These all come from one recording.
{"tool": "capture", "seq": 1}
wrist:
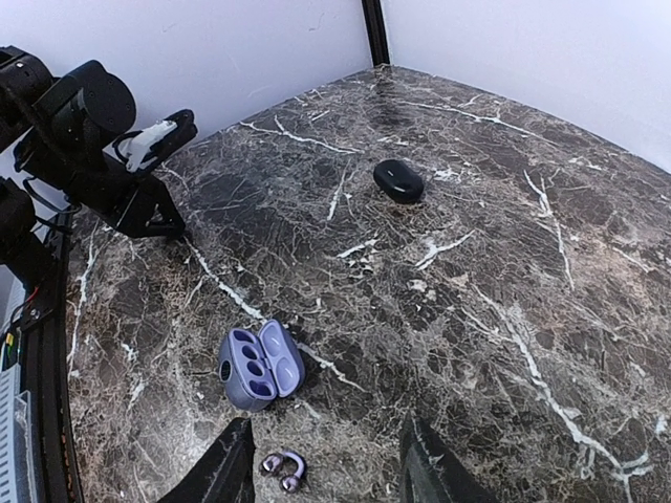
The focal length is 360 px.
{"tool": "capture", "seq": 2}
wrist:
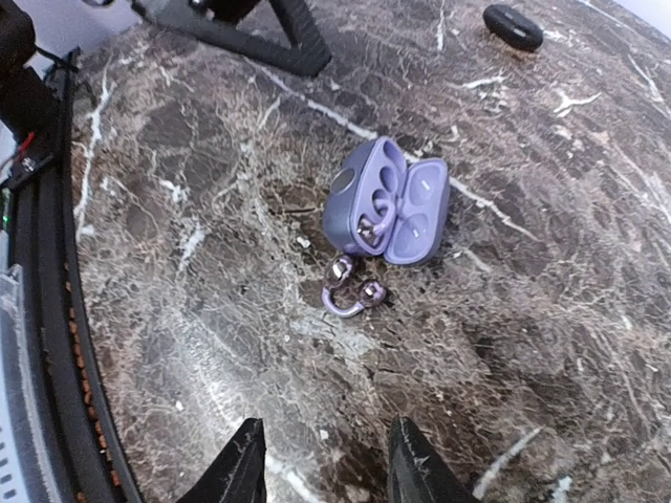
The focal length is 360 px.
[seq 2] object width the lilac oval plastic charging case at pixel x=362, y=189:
5.7 cm
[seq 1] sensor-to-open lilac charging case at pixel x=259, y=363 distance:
23.9 cm
